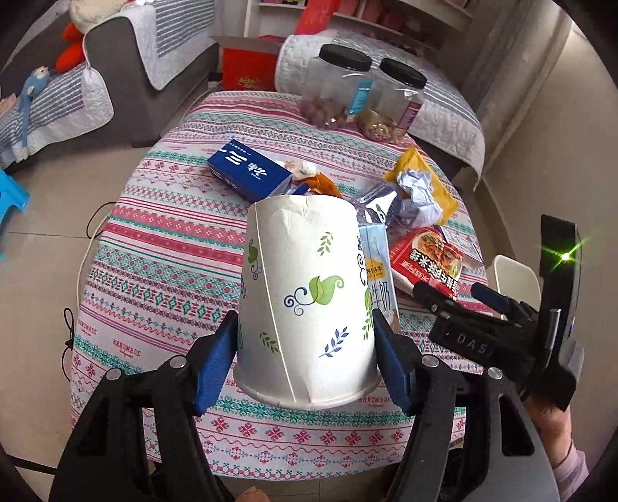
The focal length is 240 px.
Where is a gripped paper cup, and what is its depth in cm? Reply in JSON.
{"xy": [305, 321], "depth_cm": 8.7}
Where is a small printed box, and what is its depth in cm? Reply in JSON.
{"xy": [256, 178], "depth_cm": 27.6}
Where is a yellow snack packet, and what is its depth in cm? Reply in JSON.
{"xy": [410, 159], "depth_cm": 31.8}
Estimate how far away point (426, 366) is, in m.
0.07
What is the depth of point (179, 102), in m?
0.70
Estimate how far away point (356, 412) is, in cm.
21.6
